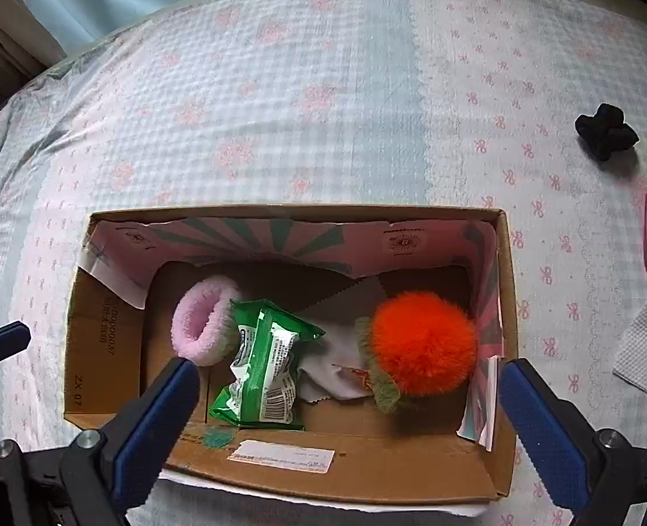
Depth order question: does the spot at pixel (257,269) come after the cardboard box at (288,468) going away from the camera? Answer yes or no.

yes

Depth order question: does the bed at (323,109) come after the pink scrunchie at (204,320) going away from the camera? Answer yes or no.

yes

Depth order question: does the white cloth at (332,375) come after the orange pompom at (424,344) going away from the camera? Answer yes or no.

yes

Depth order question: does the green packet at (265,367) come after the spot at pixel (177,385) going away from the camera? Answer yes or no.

yes

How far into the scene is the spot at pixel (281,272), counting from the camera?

~31 cm

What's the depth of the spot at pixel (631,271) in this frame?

~23 cm

